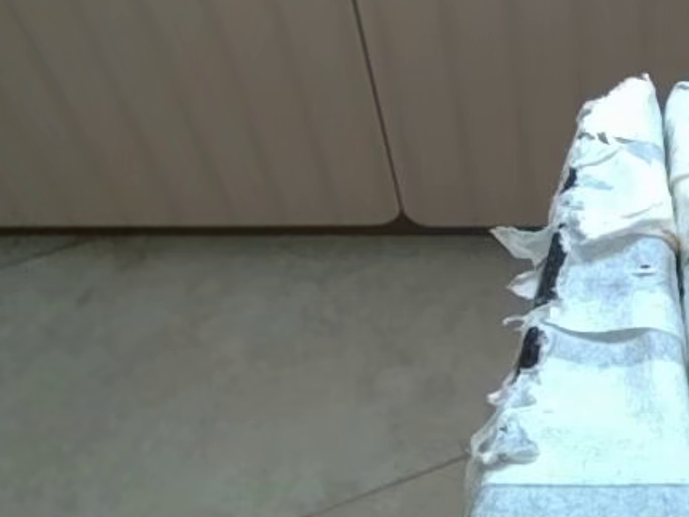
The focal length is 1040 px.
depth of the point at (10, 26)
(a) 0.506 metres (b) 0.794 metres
(b)
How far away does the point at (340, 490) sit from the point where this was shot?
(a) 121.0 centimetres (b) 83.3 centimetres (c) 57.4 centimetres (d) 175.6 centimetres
(b)
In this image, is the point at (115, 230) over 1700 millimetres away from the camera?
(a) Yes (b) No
(b)
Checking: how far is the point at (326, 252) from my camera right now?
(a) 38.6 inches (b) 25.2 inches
(a)
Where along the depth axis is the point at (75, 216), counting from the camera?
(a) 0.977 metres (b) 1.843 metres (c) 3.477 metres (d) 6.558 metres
(a)
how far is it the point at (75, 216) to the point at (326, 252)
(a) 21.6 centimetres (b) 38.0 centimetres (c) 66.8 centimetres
(a)
